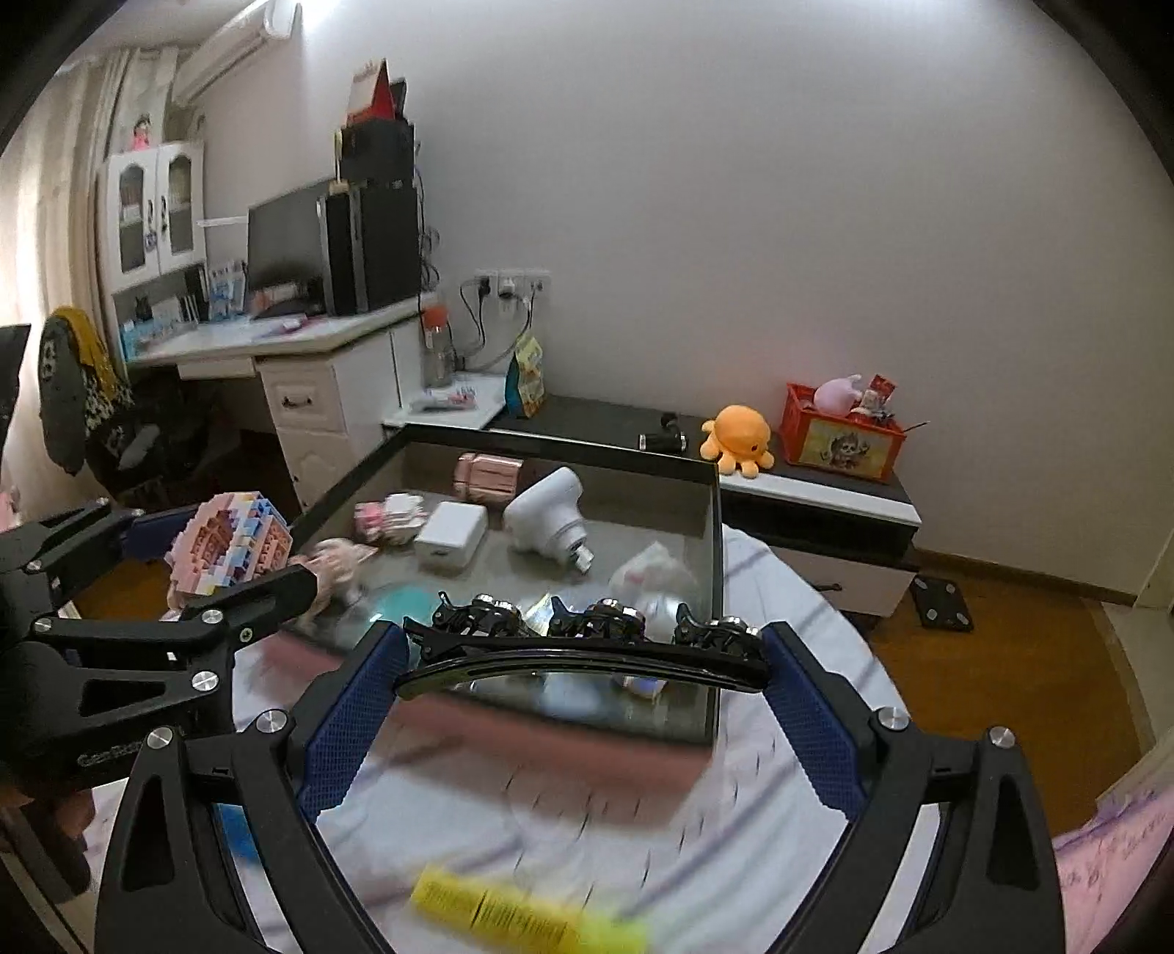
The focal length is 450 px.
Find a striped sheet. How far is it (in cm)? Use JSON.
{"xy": [573, 823], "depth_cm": 17.6}
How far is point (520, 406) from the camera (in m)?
1.242
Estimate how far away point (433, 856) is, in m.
0.155
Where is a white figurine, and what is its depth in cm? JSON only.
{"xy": [654, 580], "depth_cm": 25.1}
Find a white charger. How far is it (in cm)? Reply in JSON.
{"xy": [452, 536], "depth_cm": 31.2}
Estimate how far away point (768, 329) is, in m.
1.120
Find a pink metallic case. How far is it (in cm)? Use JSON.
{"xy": [489, 474], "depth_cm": 35.1}
